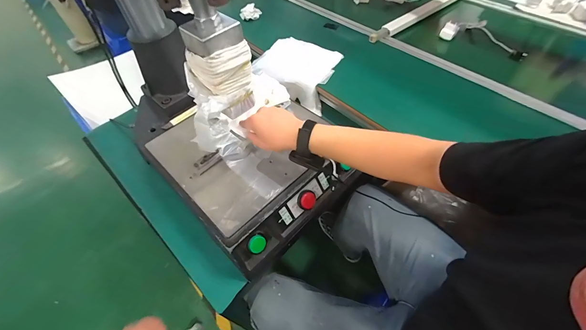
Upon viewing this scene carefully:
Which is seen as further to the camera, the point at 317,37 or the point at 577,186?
the point at 317,37

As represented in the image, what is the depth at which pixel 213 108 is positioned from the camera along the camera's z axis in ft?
1.545

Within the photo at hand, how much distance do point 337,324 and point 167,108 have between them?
26.95 inches

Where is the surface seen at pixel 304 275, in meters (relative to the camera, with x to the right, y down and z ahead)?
(0.049, 0.467, 1.150)

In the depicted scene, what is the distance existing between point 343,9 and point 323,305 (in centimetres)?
103.7

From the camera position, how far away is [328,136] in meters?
0.503

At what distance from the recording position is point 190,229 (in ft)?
2.026

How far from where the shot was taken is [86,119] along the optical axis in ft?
3.386

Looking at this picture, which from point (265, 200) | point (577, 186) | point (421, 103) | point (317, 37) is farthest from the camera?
point (317, 37)

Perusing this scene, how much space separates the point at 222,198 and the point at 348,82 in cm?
48.6

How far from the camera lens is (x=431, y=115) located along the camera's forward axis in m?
0.730

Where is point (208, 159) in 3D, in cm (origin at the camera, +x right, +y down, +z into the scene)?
(-18.7, -1.3, 60.2)

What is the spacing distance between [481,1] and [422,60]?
45.8cm

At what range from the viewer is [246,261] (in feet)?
1.762

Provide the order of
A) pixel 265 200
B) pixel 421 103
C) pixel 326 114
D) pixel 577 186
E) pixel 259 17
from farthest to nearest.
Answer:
pixel 259 17 > pixel 326 114 > pixel 421 103 > pixel 265 200 > pixel 577 186

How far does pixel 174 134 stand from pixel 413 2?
983 millimetres

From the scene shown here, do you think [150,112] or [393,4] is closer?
[150,112]

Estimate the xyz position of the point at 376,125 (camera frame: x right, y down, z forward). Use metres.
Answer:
(0.207, -0.099, 0.669)

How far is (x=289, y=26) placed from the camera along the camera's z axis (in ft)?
3.359

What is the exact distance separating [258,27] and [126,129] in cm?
59.7

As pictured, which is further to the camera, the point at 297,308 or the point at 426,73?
the point at 426,73

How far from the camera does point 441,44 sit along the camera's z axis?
926mm

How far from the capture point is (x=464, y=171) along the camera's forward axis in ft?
1.208
